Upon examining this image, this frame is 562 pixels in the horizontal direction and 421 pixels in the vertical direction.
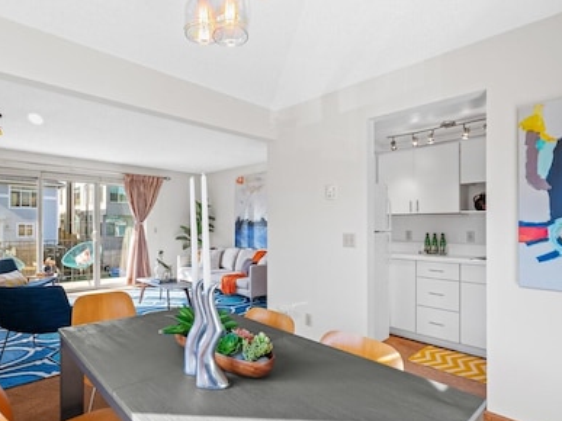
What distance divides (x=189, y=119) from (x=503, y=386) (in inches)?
111

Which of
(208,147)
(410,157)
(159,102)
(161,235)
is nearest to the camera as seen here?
(159,102)

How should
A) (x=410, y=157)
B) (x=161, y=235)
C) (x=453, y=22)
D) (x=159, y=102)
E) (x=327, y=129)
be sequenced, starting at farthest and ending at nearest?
1. (x=161, y=235)
2. (x=410, y=157)
3. (x=327, y=129)
4. (x=159, y=102)
5. (x=453, y=22)

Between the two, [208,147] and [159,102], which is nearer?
[159,102]

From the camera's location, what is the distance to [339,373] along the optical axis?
1.23 m

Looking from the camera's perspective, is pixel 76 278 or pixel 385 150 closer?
pixel 385 150

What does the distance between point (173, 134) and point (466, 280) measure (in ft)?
12.3

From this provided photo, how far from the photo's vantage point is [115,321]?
1832 millimetres

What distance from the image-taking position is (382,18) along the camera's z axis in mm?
2129

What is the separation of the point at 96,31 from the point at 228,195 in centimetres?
558

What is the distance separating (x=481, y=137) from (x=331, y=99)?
5.71 ft

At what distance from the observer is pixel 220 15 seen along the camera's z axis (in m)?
1.42

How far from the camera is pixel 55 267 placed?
585 centimetres

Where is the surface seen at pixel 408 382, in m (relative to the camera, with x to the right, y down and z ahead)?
(0.42, 0.57, 1.20)

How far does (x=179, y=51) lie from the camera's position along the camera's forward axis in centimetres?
239

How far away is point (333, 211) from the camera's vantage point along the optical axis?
3151mm

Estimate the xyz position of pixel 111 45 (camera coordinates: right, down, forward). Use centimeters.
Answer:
(-110, -105, 226)

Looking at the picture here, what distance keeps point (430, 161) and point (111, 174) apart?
5531mm

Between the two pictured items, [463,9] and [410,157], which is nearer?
[463,9]

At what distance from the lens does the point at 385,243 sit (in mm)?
3771

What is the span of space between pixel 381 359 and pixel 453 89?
6.21 feet

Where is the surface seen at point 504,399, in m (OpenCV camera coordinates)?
(1.33, 1.15, 2.24)

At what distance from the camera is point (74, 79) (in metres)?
2.19
